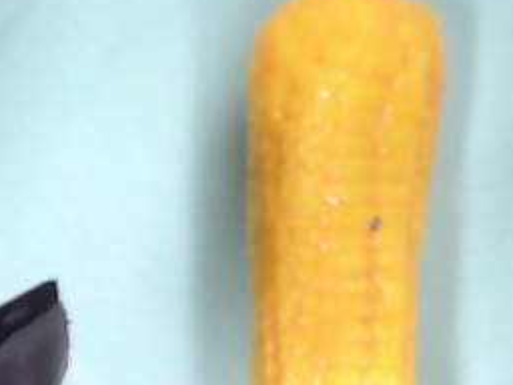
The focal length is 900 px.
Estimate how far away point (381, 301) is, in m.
0.169
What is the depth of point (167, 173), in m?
0.205
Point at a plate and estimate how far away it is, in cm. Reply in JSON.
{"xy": [9, 111], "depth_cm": 20.4}
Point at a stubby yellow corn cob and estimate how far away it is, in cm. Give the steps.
Position in the image: (347, 63)
Edges: (256, 288), (416, 291)
Size in pixels = √((416 − 256)² + (291 − 288)²) = 160 px
Physical size ≈ 3.1 cm
Depth = focal length × physical size / size in pixels = 900 × 3.1 / 160 = 17.4 cm
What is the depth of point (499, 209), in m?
0.206
